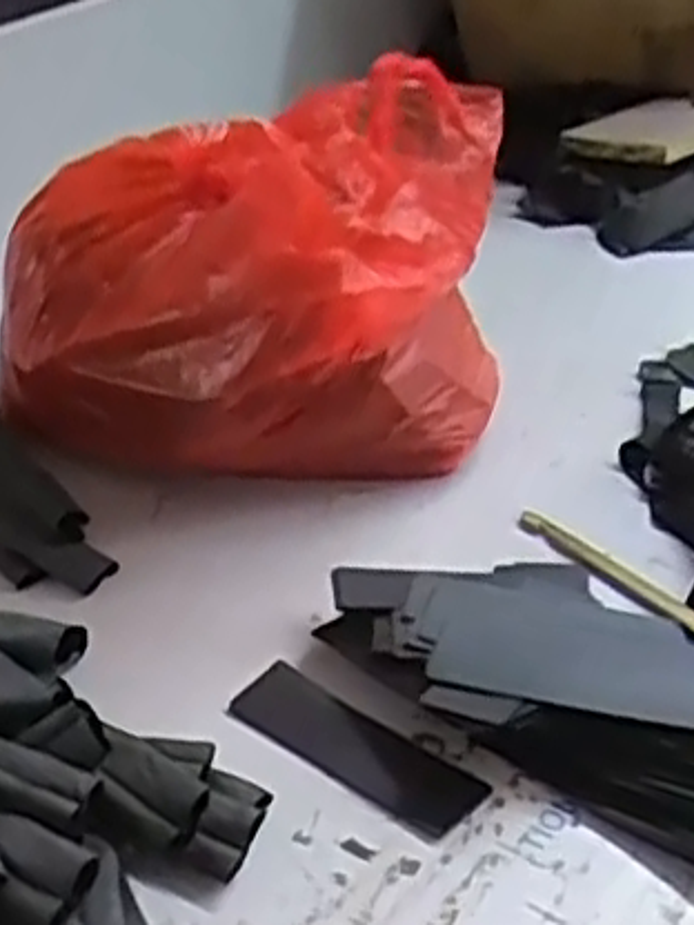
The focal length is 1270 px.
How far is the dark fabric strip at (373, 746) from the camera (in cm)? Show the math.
Endpoints: (251, 683), (466, 816)
Real size ≈ 13.8 cm
Apparent size = √((466 - 251)² + (816 - 683)²) = 253 px
Depth = focal length · real size / apparent size = 1270 · 13.8 / 253 = 69.3 cm
